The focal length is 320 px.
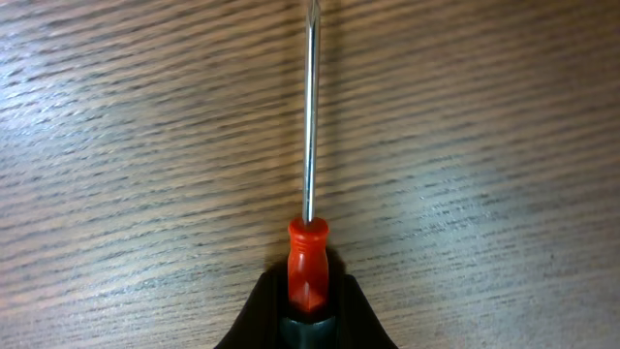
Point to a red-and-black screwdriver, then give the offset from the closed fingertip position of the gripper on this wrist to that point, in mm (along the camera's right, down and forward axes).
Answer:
(308, 259), offset (1, -13, -15)

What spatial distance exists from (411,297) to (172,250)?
0.249 ft

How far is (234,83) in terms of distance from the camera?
7.3 cm

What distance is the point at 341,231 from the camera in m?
0.09

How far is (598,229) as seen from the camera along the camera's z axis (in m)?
0.10

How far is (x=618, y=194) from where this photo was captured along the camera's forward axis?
3.64 inches

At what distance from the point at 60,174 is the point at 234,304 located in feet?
0.20

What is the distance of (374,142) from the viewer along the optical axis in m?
0.08

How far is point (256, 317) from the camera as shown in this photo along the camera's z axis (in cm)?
6.4

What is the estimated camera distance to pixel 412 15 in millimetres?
70

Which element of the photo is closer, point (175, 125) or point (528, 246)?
point (175, 125)

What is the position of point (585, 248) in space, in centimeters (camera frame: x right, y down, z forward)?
(8.9, 2.4, 10.0)

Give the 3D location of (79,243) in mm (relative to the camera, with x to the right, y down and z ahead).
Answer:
(-63, 20, 87)

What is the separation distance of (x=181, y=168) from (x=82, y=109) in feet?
0.08

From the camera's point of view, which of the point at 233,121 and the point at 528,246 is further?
the point at 528,246

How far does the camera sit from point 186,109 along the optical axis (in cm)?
7.4
